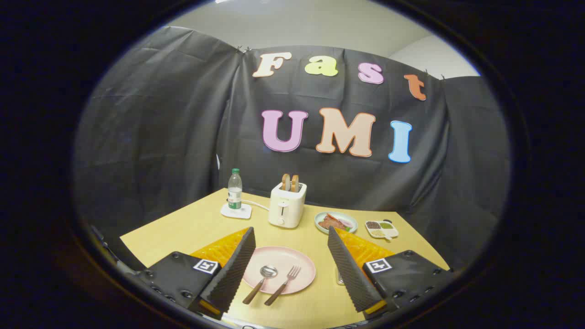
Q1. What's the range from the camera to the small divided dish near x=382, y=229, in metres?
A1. 0.574 metres.

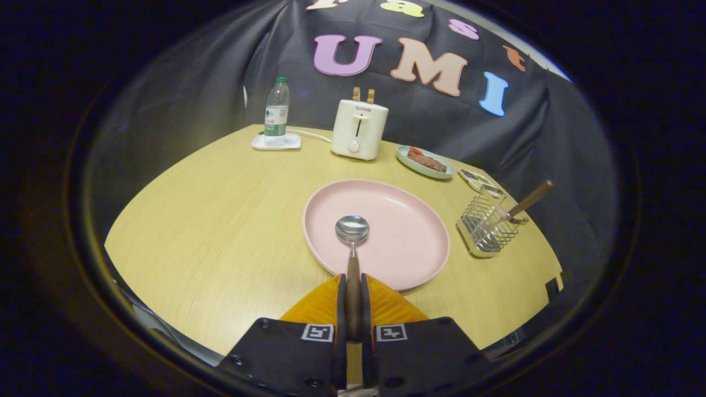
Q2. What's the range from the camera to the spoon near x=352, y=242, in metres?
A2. 0.210 metres.

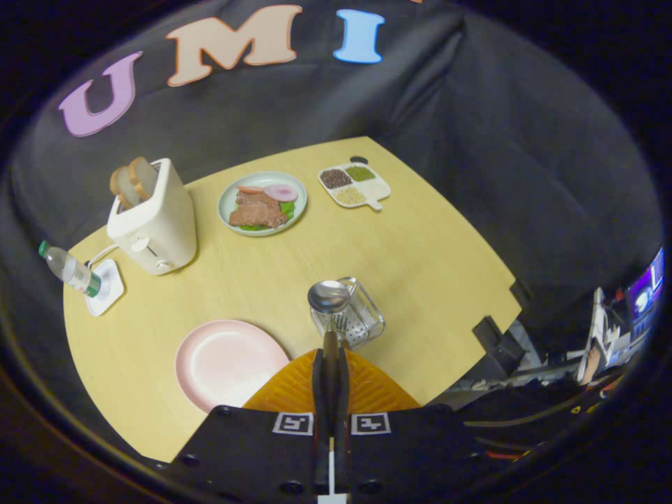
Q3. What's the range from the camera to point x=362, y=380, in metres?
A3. 0.096 metres.

